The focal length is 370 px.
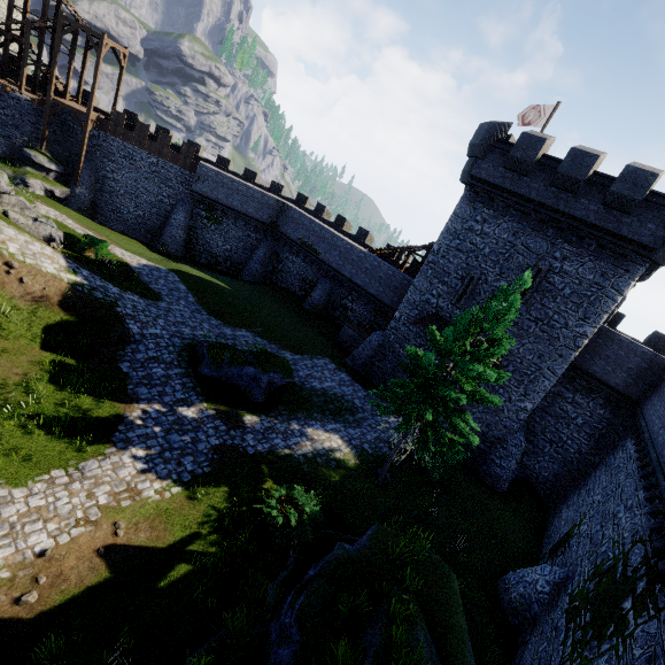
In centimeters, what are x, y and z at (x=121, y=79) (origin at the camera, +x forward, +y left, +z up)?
(3237, 1862, 2235)

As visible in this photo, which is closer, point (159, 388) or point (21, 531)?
point (21, 531)

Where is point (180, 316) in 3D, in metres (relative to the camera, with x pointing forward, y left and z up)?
(20.99, 8.59, 0.93)

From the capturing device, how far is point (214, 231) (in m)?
35.7

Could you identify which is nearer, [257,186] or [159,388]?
[159,388]

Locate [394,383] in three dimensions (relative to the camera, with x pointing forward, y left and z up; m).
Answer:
(14.27, -2.43, -1.95)

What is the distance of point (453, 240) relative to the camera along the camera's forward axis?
72.4 ft

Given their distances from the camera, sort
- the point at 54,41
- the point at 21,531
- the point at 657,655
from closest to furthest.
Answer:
the point at 657,655 < the point at 21,531 < the point at 54,41

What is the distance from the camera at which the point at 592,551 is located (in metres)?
13.1

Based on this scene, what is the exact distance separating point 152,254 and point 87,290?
599 inches

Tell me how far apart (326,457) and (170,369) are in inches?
320

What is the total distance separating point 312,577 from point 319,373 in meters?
13.9

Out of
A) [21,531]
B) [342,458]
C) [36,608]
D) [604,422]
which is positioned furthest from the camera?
[604,422]

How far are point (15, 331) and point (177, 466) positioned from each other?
8.39m

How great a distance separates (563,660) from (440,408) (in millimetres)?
7452

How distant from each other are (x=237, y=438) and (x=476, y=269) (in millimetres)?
15907

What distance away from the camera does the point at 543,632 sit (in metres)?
12.0

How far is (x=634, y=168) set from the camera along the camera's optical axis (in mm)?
16085

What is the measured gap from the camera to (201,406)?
15838 mm

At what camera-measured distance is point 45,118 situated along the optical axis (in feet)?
98.6

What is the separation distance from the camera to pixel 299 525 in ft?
39.4

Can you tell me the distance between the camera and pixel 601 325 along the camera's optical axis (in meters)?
19.9

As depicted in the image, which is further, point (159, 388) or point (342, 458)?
point (342, 458)
